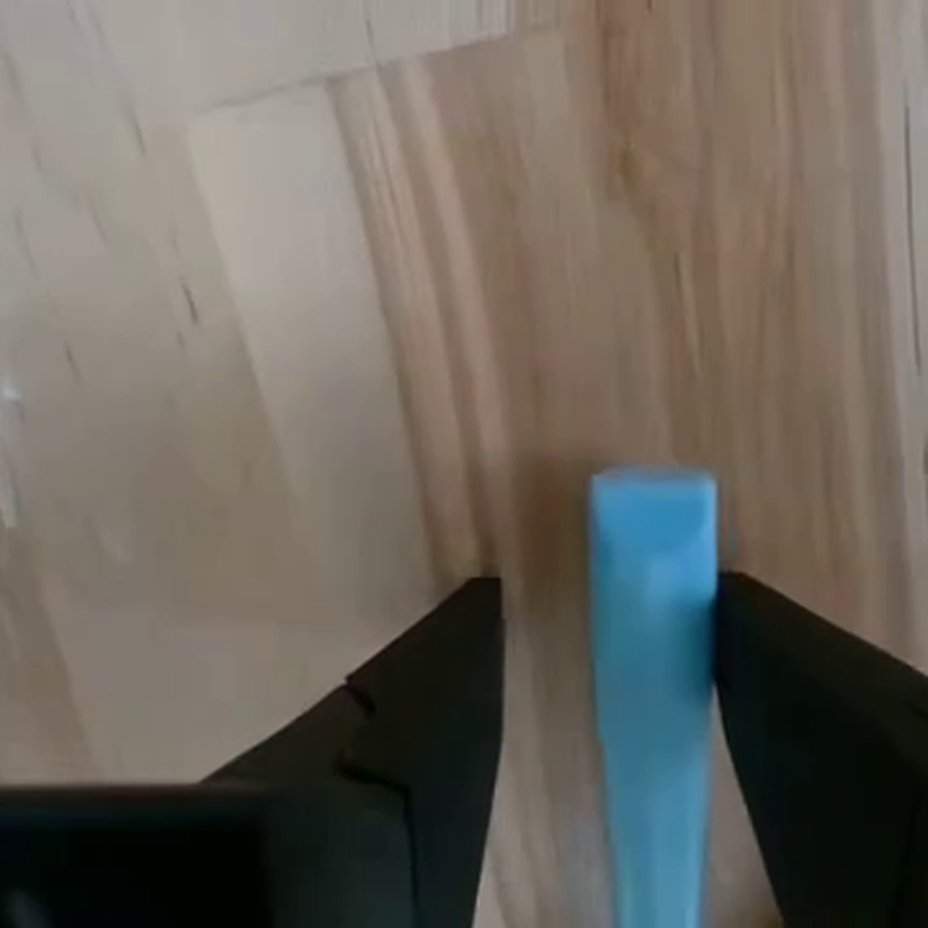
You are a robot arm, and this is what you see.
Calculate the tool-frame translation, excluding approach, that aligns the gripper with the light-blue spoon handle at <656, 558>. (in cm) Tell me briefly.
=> You'd go 0.2 centimetres right and 1.6 centimetres up.
